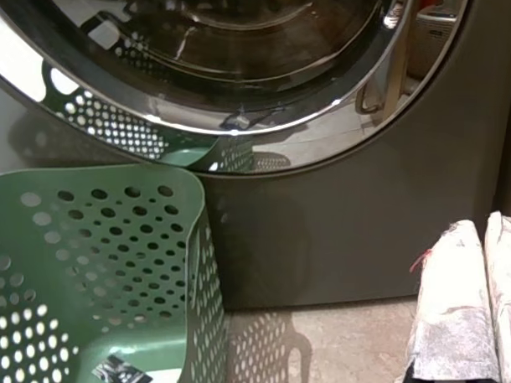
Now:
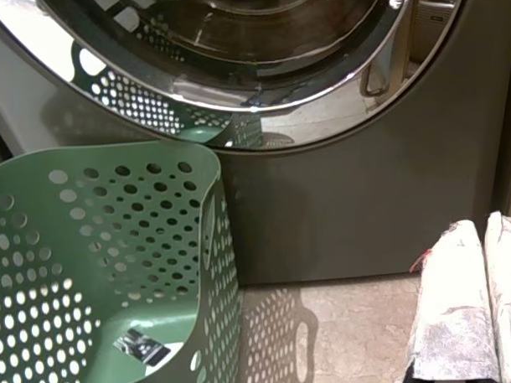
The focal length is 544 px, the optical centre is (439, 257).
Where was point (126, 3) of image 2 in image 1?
[105, 17]
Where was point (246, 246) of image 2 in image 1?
[233, 270]
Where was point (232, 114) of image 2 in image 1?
[217, 137]
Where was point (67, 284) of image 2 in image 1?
[41, 311]
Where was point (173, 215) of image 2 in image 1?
[154, 240]
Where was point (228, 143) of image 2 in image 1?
[213, 166]
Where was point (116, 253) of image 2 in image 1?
[95, 277]
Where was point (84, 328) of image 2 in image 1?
[60, 356]
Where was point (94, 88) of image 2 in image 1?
[67, 108]
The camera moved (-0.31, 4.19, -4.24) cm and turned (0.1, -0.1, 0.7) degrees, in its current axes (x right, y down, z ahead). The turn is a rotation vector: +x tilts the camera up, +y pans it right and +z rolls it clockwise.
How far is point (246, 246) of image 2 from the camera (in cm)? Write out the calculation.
Same point in image 1: (233, 270)
Lens distortion: small
With the camera's turn undone = (233, 270) rotated by (-0.1, 0.1, -0.7) degrees = (234, 273)
Disparity in y = 273 - 246 = 27 px
Pixels from centre = 273 - 257 = 16 px
Depth = (focal length * move down - pixels from centre * move ahead) / disparity = (544 * 4.19 - 16 * (-4.24)) / 27 = (2279.36 - (-67.84)) / 27 = 2347.2 / 27 = 86.9 cm
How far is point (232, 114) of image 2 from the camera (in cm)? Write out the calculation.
Same point in image 1: (217, 137)
Lens distortion: small
With the camera's turn undone = (217, 137) rotated by (-0.1, 0.1, -0.7) degrees = (217, 141)
Disparity in y = 141 - 114 = 27 px
Pixels from centre = 141 - 257 = -116 px
Depth = (focal length * move down - pixels from centre * move ahead) / disparity = (544 * 4.19 - (-116) * (-4.24)) / 27 = (2279.36 - 491.84) / 27 = 1787.52 / 27 = 66.2 cm
